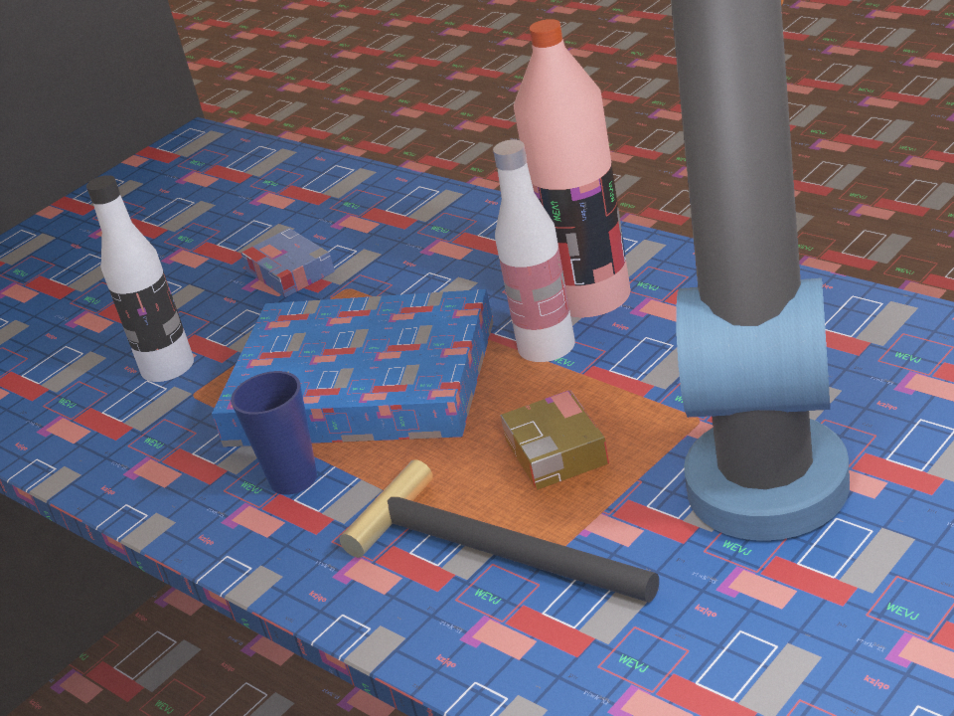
In this image, the depth of the hammer located at <487, 538> is roughly 1.3 metres.
The bottle located at <530, 262> is at a depth of 1.5 metres.
In camera coordinates, the cup located at <277, 429> has a depth of 1.4 metres.
Relative to the camera, the box located at <287, 262> sits at a depth of 1.8 metres.
